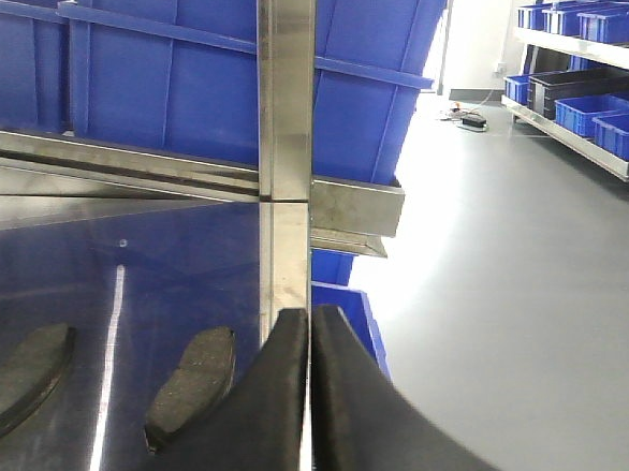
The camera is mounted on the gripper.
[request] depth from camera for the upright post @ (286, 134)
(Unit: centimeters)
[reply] 61.1cm.
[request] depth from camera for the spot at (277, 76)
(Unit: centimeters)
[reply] 58.2cm.
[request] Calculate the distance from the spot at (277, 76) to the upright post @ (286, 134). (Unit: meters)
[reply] 0.067m.
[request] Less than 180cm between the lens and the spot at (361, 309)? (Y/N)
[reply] Y.
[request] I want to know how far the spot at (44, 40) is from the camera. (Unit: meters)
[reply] 0.676m.
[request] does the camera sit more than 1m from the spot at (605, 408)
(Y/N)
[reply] Y.
